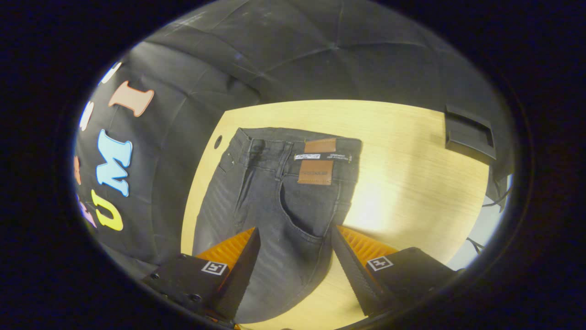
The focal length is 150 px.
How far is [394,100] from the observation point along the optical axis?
1.193 ft

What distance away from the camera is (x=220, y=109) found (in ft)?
2.019

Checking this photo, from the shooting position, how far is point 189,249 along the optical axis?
0.415m

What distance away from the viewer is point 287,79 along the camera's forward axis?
458 millimetres

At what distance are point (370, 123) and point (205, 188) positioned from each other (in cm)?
45.3

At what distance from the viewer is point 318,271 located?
0.116 m

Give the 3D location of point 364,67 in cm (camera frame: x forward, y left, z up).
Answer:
(29.7, -21.0, 34.0)

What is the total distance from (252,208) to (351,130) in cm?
17.3

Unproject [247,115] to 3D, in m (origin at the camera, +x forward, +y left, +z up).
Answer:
(0.365, 0.126, 0.165)

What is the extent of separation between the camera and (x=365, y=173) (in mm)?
134

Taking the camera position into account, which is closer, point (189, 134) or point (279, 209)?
point (279, 209)

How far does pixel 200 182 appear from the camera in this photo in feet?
1.460

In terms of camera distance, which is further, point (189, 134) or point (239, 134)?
point (189, 134)

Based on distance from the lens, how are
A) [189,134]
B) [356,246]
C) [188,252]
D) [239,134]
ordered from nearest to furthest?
1. [356,246]
2. [239,134]
3. [188,252]
4. [189,134]

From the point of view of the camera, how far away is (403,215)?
0.097m

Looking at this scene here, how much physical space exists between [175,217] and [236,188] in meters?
0.702

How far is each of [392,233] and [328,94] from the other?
539 mm

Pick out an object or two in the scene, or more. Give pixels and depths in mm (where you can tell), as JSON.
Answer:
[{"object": "black cloth wall", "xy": [321, 59], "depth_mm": 325}, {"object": "black open-topped box", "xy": [469, 134]}, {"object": "white label strip", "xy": [322, 156], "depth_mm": 151}]
